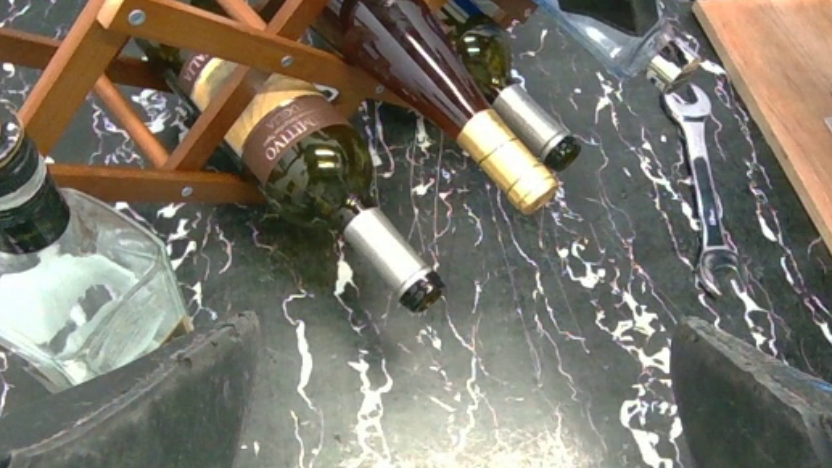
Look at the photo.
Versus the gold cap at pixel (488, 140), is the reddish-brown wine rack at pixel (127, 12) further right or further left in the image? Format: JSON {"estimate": "left"}
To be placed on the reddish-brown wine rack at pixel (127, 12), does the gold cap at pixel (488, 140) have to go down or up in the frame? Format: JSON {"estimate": "up"}
